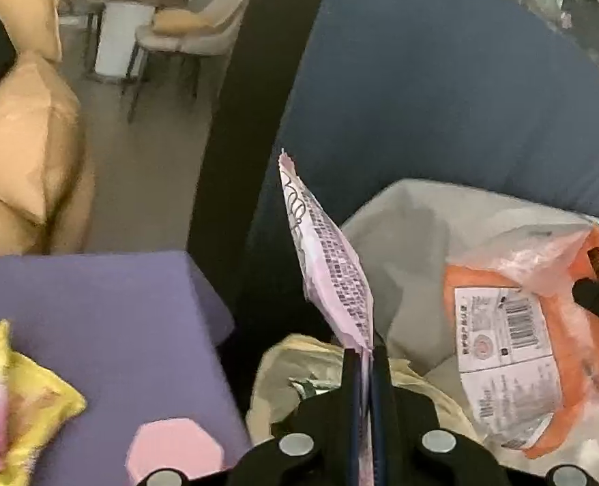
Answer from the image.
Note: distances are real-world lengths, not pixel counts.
- the point at 303,433 distance from the point at 398,300: 40.1 centimeters
- the point at 279,469 observed depth: 6.8 centimeters
- the point at 69,172 compared to the point at 531,170, nearer: the point at 69,172
- the point at 535,5 depth estimate: 42.6 centimeters
